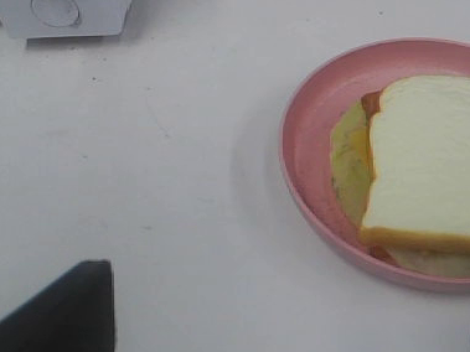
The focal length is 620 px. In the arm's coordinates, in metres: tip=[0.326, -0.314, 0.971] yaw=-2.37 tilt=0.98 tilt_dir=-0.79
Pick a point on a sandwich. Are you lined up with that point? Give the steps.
Sandwich: at (454, 167)
Going straight down, the gripper lands: below the picture
Offset right in the picture: about 0.100 m
Offset up in the picture: about 0.160 m
Picture right, in the arm's axes = (cos(yaw), sin(yaw)) = (cos(-2.37), sin(-2.37)) = (-0.717, -0.697)
Picture up, in the arm's axes = (-sin(yaw), cos(yaw)) = (0.697, -0.717)
Move = offset right * picture right + offset up * picture up = 0.100 * (-0.717, -0.697) + 0.160 * (0.697, -0.717) = (0.040, -0.184) m
Target = tip + move = (0.326, -0.314) + (0.040, -0.184) = (0.366, -0.498) m
Distance to move = sqrt(0.040^2 + (-0.184)^2) = 0.188 m
Lined up (within 0.02 m)? 0.188 >= 0.02, so no
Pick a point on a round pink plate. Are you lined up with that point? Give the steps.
Round pink plate: at (315, 105)
Going straight down, the gripper lands: below the picture
Offset right in the picture: about 0.019 m
Offset up in the picture: about 0.246 m
Picture right, in the arm's axes = (cos(yaw), sin(yaw)) = (cos(-2.37), sin(-2.37)) = (-0.717, -0.697)
Picture up, in the arm's axes = (-sin(yaw), cos(yaw)) = (0.697, -0.717)
Move = offset right * picture right + offset up * picture up = 0.019 * (-0.717, -0.697) + 0.246 * (0.697, -0.717) = (0.158, -0.190) m
Target = tip + move = (0.326, -0.314) + (0.158, -0.190) = (0.484, -0.504) m
Distance to move = sqrt(0.158^2 + (-0.190)^2) = 0.247 m
Lined up (within 0.02 m)? 0.247 >= 0.02, so no
